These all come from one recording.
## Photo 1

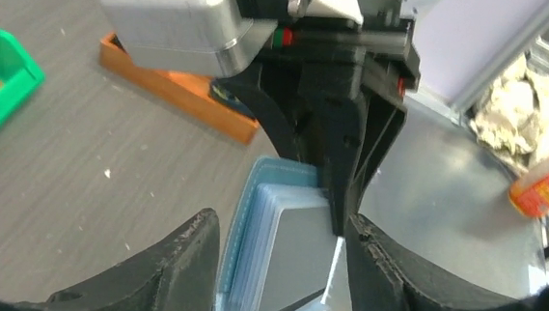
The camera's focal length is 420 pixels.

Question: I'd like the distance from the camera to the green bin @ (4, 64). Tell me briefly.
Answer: Depth: 0.545 m.

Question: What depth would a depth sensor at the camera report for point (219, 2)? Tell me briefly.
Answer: Approximately 0.101 m.

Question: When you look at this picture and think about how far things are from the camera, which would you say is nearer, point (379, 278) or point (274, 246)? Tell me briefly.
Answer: Point (379, 278), it seems.

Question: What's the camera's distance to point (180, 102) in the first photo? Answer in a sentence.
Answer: I'd estimate 0.643 m.

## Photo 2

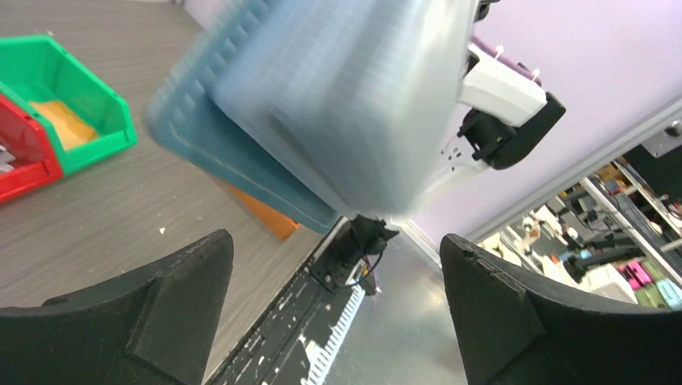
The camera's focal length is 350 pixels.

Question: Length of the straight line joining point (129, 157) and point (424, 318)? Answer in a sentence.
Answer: The distance is about 0.654 m.

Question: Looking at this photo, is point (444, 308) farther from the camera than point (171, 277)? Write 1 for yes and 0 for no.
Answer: 1

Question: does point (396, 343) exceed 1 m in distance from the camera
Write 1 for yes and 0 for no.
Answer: 0

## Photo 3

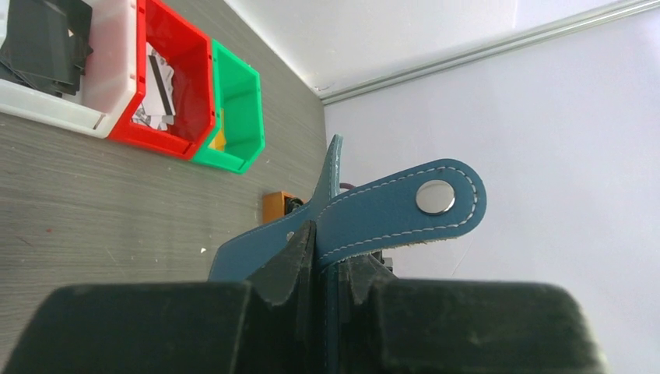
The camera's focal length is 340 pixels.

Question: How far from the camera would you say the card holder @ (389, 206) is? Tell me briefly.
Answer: 0.091 m, roughly.

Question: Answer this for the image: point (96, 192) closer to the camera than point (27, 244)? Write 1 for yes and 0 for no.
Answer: 0

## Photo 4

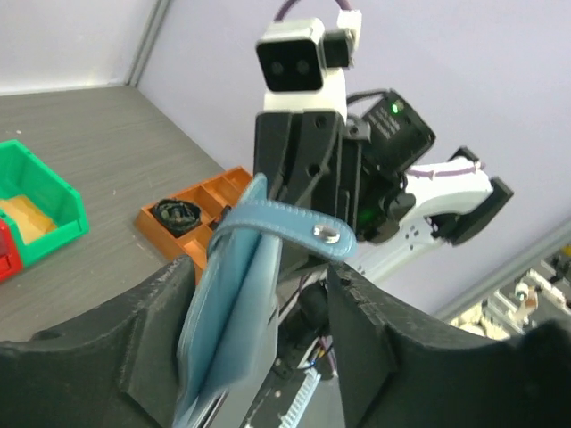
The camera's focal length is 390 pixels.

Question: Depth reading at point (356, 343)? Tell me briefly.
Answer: Somewhere near 0.101 m.

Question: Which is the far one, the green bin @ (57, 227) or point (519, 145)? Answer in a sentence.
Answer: The more distant is point (519, 145).

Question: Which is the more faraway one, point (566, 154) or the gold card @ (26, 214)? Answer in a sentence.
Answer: Point (566, 154) sits farther back.

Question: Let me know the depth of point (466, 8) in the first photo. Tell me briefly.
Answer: 0.769 m, roughly.

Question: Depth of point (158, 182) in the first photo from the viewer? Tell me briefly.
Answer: 0.563 m from the camera.

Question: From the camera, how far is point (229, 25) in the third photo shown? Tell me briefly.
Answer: Looks like 0.693 m.

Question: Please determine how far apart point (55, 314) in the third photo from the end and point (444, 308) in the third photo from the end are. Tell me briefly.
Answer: Close to 0.871 m.

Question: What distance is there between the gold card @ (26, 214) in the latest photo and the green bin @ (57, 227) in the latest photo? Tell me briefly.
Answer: 0.050 m

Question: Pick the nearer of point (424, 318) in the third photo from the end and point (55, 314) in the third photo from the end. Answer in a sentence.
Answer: Point (55, 314) in the third photo from the end sits closer.

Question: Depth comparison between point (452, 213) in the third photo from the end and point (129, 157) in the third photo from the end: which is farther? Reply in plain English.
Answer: Point (452, 213) in the third photo from the end, by depth.

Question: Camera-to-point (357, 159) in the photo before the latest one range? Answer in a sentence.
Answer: I'd say 1.037 m.

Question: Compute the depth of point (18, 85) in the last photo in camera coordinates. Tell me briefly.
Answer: Looks like 0.787 m.

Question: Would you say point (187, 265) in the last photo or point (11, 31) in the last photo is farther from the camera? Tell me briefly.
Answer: Point (11, 31) in the last photo.

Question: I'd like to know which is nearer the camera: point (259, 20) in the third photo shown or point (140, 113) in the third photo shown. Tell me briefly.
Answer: Point (140, 113) in the third photo shown, it seems.

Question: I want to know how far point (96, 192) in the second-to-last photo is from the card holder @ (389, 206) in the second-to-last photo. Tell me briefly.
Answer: Looks like 0.403 m.

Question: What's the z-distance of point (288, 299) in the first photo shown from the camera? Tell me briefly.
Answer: 0.199 m or so.

